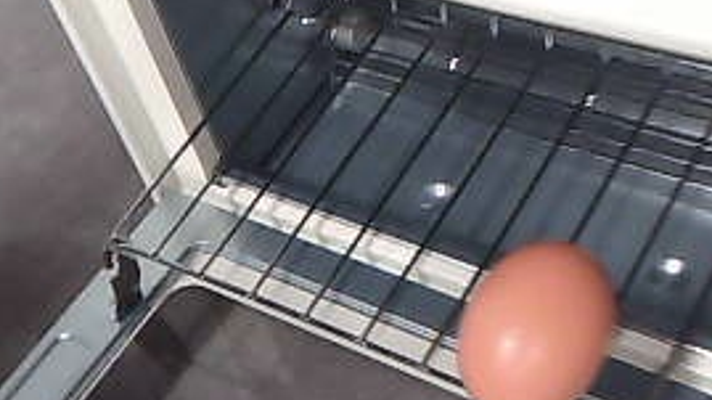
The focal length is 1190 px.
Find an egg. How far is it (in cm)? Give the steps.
Location: (538, 327)
Edges: (471, 398), (604, 265)
Size in the image = √((604 − 471)² + (398 − 265)²) = 188 px
True size ≈ 5.9 cm
Distance from the camera = focal length × true size / size in the image = 1190 × 5.9 / 188 = 37.3 cm
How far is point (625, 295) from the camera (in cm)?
44.2
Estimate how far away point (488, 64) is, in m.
0.52
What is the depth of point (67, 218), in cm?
56.9
